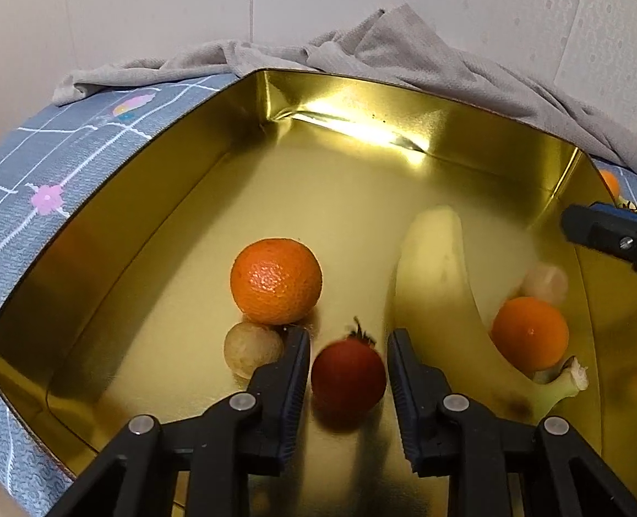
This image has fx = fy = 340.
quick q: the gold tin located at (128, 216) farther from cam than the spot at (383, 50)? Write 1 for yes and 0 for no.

0

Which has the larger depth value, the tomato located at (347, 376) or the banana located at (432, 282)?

banana

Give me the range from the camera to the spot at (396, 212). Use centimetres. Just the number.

20.8

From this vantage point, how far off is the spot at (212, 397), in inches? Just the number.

5.2

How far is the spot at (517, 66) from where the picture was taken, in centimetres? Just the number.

30.4

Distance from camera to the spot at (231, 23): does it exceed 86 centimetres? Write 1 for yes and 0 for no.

0

